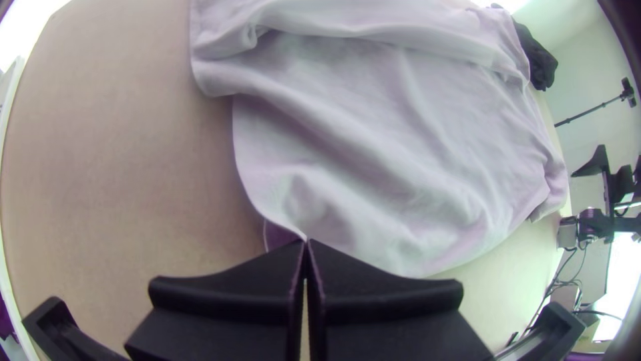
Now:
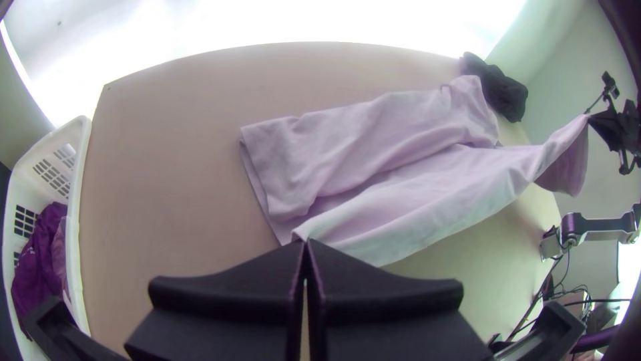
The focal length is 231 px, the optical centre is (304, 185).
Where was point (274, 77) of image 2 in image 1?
out of view
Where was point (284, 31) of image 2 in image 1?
out of view
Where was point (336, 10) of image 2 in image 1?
out of view
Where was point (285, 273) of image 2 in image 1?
on the gripper
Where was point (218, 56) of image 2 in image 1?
out of view
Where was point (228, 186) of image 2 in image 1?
[163, 113]
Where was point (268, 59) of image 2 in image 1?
out of view
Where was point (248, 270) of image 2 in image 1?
on the gripper
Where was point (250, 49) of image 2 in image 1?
out of view
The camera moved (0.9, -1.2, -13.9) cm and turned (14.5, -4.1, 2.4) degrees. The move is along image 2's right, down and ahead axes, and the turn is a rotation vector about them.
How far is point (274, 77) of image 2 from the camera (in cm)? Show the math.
In image 1: out of view, so can't triangulate
Depth ~ 38.7 cm
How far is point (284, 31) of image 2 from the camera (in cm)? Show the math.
In image 1: out of view, so can't triangulate
Depth ~ 51.7 cm
